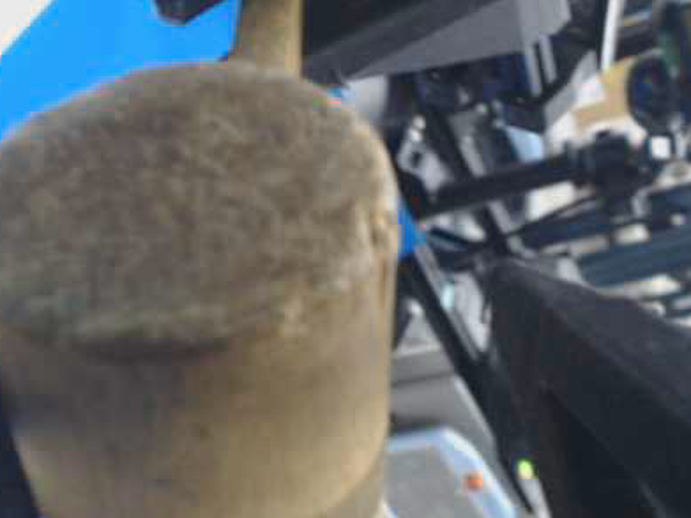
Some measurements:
(1) Next: the spot at pixel (668, 237) or the spot at pixel (439, 179), which is closer to the camera?
Solution: That's the spot at pixel (439, 179).
(2) In terms of depth, which comes first from the camera: the spot at pixel (444, 317) or the spot at pixel (527, 306)?
Solution: The spot at pixel (527, 306) is the nearer one.
(3) Answer this for the image: the spot at pixel (469, 156) closer to the camera than the spot at pixel (439, 476)?
Solution: Yes
(4) What is the depth value of the spot at pixel (465, 172), in millimeters?
Solution: Maybe 905 millimetres.
